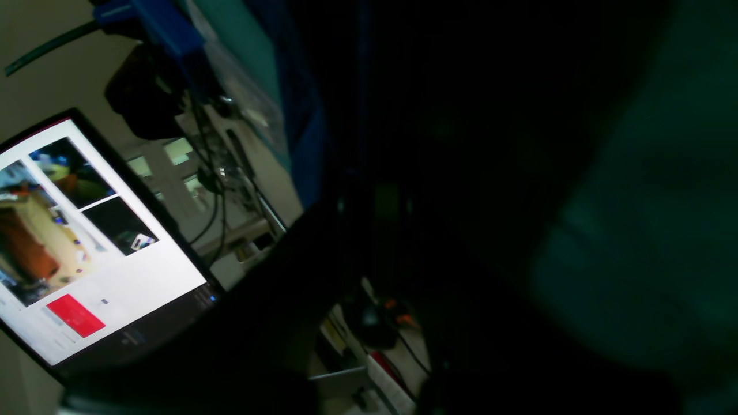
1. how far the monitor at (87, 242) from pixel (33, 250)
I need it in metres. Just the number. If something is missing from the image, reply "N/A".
0.073
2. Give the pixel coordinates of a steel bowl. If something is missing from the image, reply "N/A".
N/A
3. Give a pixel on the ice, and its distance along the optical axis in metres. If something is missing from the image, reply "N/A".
N/A
